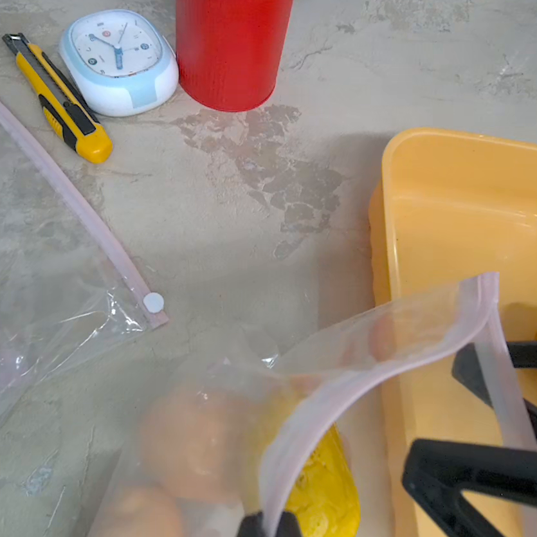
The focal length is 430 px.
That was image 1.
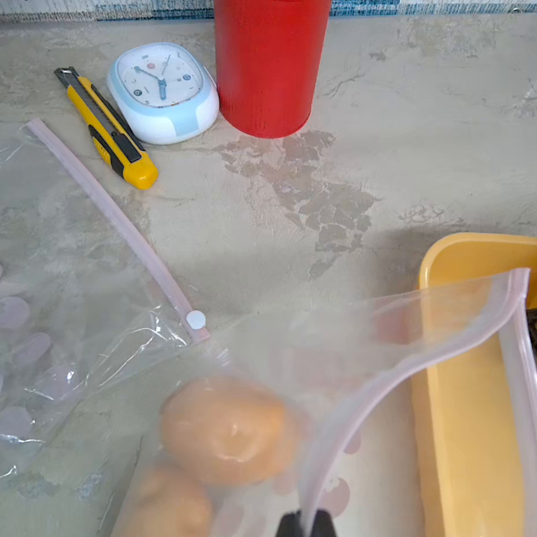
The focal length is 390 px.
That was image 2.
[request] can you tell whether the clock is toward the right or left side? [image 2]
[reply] left
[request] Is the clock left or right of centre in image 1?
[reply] left
